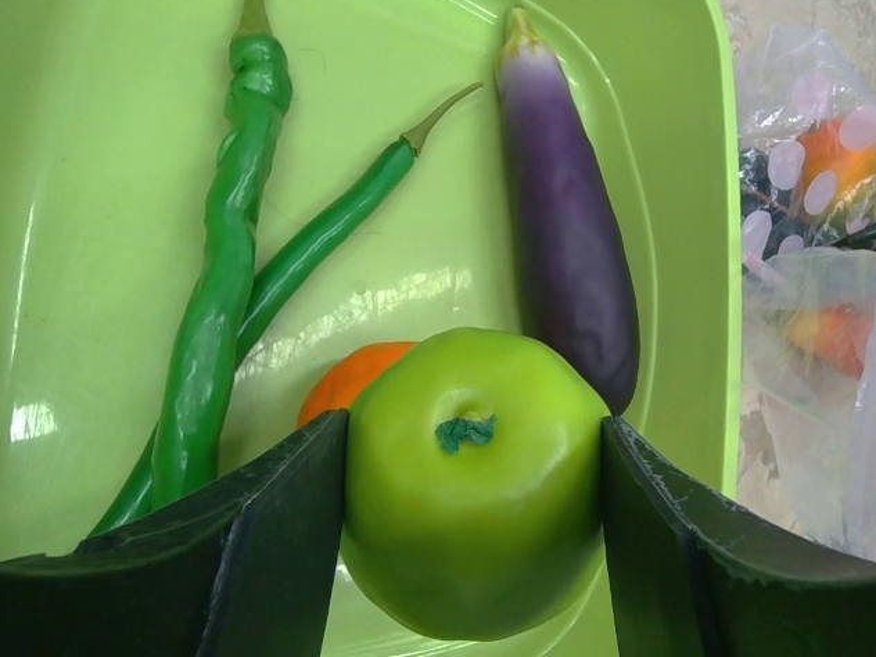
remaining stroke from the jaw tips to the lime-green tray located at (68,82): 0.12 meters
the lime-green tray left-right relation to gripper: Left
